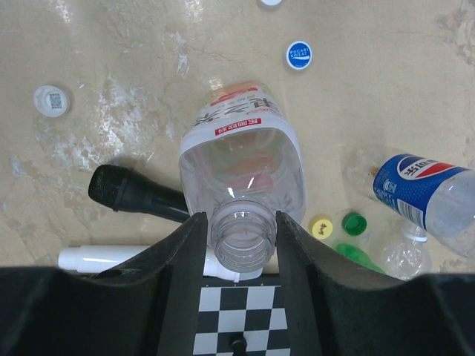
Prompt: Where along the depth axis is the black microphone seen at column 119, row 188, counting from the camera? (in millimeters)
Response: The camera is 290 millimeters from the black microphone seen at column 119, row 188.

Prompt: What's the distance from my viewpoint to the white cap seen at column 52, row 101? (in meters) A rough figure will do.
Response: It's roughly 0.30 meters from the lens.

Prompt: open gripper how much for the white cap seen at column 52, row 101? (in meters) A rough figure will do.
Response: Best guess: 0.03 meters.

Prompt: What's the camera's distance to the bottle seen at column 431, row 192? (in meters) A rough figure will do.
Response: 0.24 meters.

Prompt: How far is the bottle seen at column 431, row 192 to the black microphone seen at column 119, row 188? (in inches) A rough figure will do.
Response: About 11 inches apart.

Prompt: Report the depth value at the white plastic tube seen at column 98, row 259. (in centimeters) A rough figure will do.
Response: Approximately 33 centimeters.

